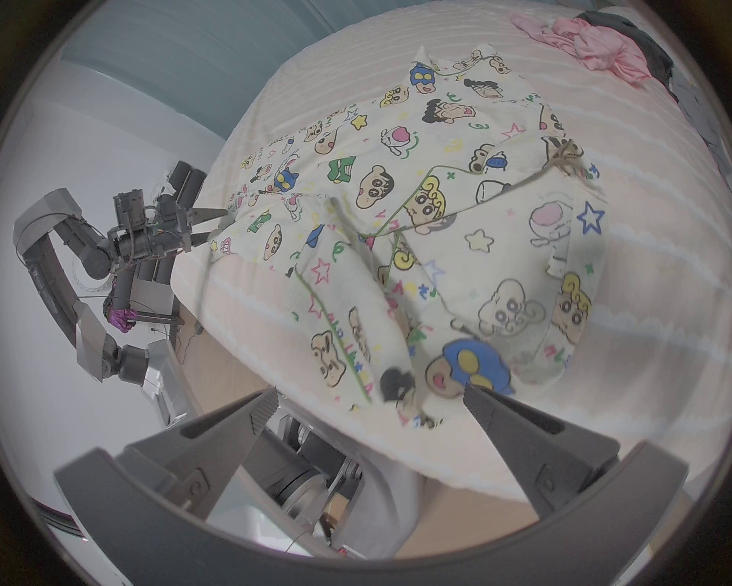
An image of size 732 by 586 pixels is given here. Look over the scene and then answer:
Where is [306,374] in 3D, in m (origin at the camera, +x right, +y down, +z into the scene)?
(-0.065, 0.088, 0.203)

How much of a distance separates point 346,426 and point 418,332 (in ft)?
0.403

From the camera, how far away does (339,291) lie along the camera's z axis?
175 millimetres

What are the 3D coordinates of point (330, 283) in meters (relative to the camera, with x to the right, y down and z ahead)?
(-0.032, -0.009, 0.182)

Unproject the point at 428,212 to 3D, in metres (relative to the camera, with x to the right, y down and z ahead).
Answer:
(0.056, -0.072, 0.163)

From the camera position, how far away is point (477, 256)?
0.461 feet

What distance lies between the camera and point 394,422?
0.503ft

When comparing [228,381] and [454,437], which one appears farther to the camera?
[228,381]

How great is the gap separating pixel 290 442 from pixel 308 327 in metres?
0.493

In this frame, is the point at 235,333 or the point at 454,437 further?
the point at 235,333

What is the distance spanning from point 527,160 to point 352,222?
171mm

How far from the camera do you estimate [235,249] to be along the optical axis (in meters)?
0.276

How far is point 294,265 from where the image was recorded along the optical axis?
21.5 centimetres

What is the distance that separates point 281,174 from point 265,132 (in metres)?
0.309

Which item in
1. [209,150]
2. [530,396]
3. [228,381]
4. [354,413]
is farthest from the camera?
[209,150]

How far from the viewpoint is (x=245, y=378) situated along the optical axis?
93.7 cm

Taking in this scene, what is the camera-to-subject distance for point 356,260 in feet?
0.529

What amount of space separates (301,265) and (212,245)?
25.7 cm

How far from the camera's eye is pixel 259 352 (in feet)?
0.811

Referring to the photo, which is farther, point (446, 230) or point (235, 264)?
point (235, 264)

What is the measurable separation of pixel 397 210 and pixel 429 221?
0.032 m

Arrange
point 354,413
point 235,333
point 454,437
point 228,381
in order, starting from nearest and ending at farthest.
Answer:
point 454,437
point 354,413
point 235,333
point 228,381

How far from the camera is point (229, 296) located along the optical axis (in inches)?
12.00
